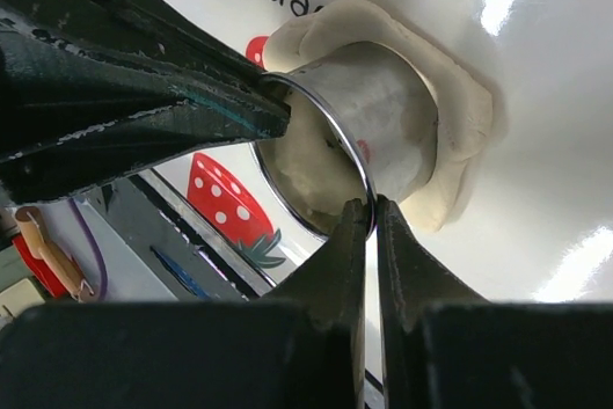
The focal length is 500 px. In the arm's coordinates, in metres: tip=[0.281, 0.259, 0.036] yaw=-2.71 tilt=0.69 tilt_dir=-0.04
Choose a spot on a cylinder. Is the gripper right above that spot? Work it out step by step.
Cylinder: at (356, 147)
Where the gripper would land: (409, 180)
Gap right in the picture ~ -0.003 m
Gap up in the picture ~ 0.024 m
Picture right, in the arm's axes = (cos(yaw), sin(yaw)) = (cos(-2.71), sin(-2.71)) = (-0.908, -0.418)
Picture up, in the arm's axes = (-sin(yaw), cos(yaw)) = (0.418, -0.908)
Move = gap right * picture right + gap up * picture up = -0.003 * (-0.908, -0.418) + 0.024 * (0.418, -0.908) = (0.013, -0.021) m
Target = tip + move = (0.281, 0.259) + (0.013, -0.021) = (0.294, 0.238) m
Distance to move = sqrt(0.013**2 + (-0.021)**2) = 0.025 m
Lined up (within 0.02 m)? 0.025 >= 0.02, so no
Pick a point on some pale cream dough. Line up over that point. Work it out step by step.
Pale cream dough: at (352, 20)
Where the gripper would land: (409, 180)
Gap right in the picture ~ -0.027 m
Gap up in the picture ~ 0.046 m
Picture right, in the arm's axes = (cos(yaw), sin(yaw)) = (cos(-2.71), sin(-2.71)) = (-0.908, -0.418)
Picture up, in the arm's axes = (-sin(yaw), cos(yaw)) = (0.418, -0.908)
Move = gap right * picture right + gap up * picture up = -0.027 * (-0.908, -0.418) + 0.046 * (0.418, -0.908) = (0.044, -0.030) m
Target = tip + move = (0.281, 0.259) + (0.044, -0.030) = (0.325, 0.229) m
Distance to move = sqrt(0.044**2 + (-0.030)**2) = 0.053 m
Lined up to begin with (within 0.02 m)? 0.053 >= 0.02, so no
